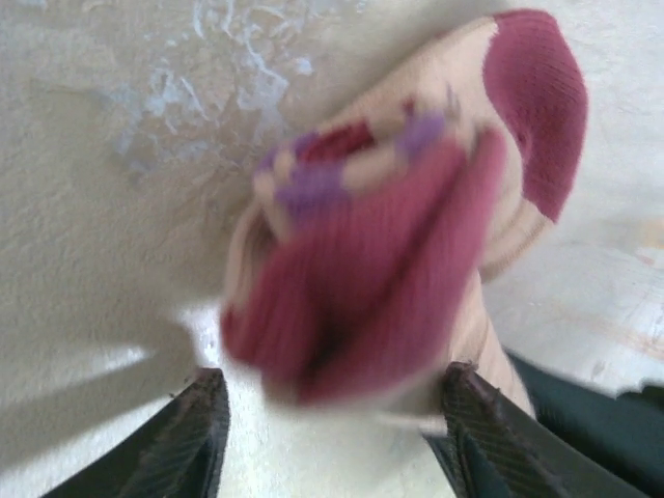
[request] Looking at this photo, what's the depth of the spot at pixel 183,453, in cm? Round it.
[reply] Roughly 7 centimeters.
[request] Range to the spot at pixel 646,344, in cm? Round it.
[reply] Roughly 35 centimeters.
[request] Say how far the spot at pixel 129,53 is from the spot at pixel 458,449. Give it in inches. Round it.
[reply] Roughly 4 inches.
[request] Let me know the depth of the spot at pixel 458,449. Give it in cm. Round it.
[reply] Roughly 8 centimeters.
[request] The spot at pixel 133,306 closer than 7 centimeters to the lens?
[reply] No.
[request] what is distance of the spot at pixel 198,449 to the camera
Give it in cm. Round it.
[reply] Roughly 7 centimeters.
